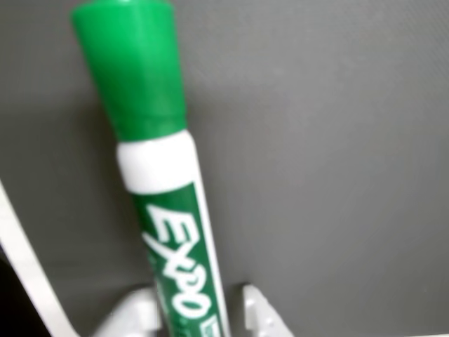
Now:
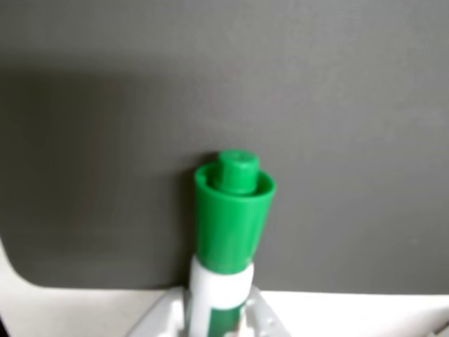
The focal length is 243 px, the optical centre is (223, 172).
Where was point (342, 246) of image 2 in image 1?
[364, 295]
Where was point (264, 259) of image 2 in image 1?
[292, 308]
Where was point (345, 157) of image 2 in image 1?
[349, 220]
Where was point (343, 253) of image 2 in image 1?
[367, 300]
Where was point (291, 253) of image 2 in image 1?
[316, 302]
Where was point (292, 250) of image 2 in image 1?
[317, 300]
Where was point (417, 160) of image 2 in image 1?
[424, 215]
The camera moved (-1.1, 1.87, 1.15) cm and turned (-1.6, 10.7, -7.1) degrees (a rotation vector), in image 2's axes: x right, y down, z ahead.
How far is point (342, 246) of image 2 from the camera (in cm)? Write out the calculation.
Match in image 1: (364, 295)
Lens distortion: small
Without the rotation = (364, 295) rotated by (1.6, -10.7, 7.1) degrees = (293, 290)
Parallax in x = 293 - 342 = -49 px
Pixels from centre = 293 - 223 = 70 px
Depth = (focal length · move right - pixels from centre · move ahead) / parallax = (243 · (-1.1) - 70 · 1.15) / (-49) = (-267.3 - 80.5) / (-49) = -347.8 / (-49) = 7.1 cm
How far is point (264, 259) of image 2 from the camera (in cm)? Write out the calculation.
Match in image 1: (292, 308)
Lens distortion: small
Without the rotation = (292, 308) rotated by (1.6, -10.7, 7.1) degrees = (228, 300)
Parallax in y = 300 - 259 = 41 px
Pixels from centre = 300 - 172 = 128 px
Depth = (focal length · move down - pixels from centre · move ahead) / parallax = (243 · 1.87 - 128 · 1.15) / 41 = (454.41 - 147.2) / 41 = 307.21 / 41 = 7.5 cm
